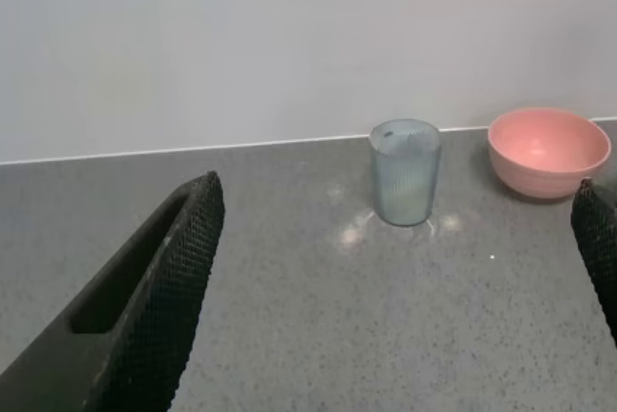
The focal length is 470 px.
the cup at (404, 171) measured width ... 7 cm
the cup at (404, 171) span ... 13 cm
